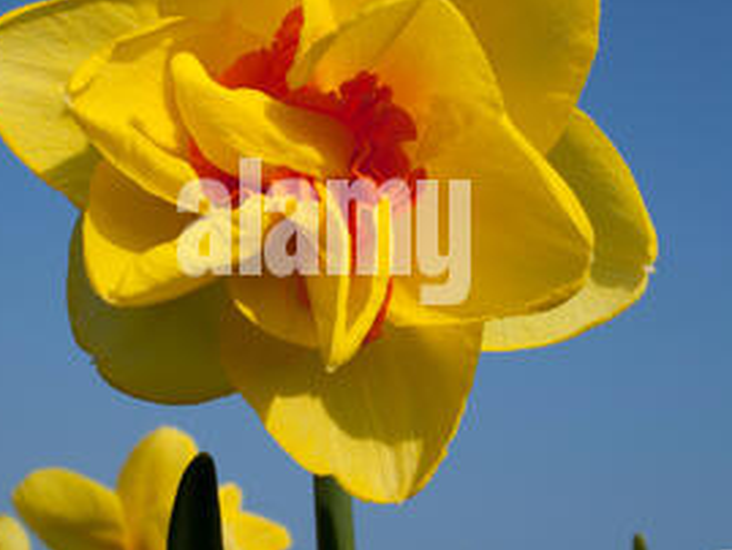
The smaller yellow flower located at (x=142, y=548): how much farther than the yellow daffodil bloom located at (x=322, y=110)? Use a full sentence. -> Behind the yellow daffodil bloom located at (x=322, y=110), at a greater camera distance, sits the smaller yellow flower located at (x=142, y=548), by 18.2 cm.
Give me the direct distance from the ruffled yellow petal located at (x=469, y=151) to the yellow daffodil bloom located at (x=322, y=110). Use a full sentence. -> The direct distance between the ruffled yellow petal located at (x=469, y=151) and the yellow daffodil bloom located at (x=322, y=110) works out to 2.2 cm.
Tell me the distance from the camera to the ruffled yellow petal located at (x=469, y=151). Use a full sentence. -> The ruffled yellow petal located at (x=469, y=151) lies at roughly 28.1 cm from the camera.
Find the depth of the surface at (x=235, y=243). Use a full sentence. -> The depth of the surface at (x=235, y=243) is 27.0 cm.
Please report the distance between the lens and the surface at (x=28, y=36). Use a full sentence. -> From where the picture was taken, the surface at (x=28, y=36) is about 29.3 cm away.
